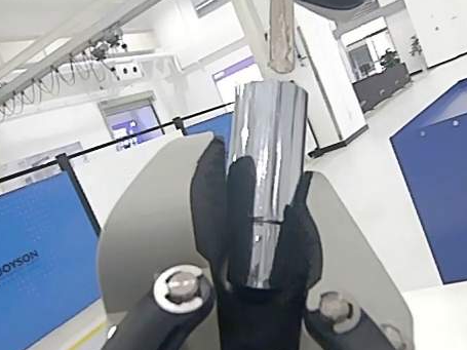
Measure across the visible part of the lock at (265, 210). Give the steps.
True size ≈ 5.4 cm
Opposite edges: (264, 288), (268, 78)
Size in pixels = √((268 − 264)² + (288 − 78)²) = 210 px
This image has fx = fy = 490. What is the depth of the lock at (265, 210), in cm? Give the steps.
Depth = focal length × true size / size in pixels = 490 × 5.4 / 210 = 12.6 cm
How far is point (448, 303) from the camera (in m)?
0.638
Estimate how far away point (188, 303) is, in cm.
9.1
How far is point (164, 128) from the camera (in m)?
4.767
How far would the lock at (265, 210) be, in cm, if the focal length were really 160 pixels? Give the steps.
Depth = focal length × true size / size in pixels = 160 × 5.4 / 210 = 4.1 cm
